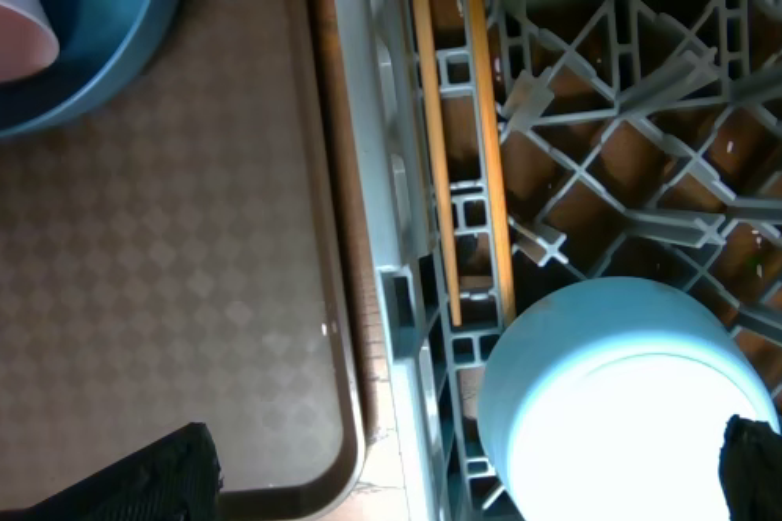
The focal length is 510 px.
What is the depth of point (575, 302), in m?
0.202
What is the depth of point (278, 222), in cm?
26.0
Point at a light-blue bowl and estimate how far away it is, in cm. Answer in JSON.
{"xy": [109, 30], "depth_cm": 24.4}
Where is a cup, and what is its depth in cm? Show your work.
Pixel: (622, 378)
Edges: (516, 503), (741, 353)
Size in the image = √((741 − 516)² + (503 − 353)²) = 270 px
True size ≈ 9.4 cm
Distance = focal length × true size ÷ size in the image = 510 × 9.4 ÷ 270 = 17.8 cm
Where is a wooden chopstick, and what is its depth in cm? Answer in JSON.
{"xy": [451, 244], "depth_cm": 24.0}
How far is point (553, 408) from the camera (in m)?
0.175
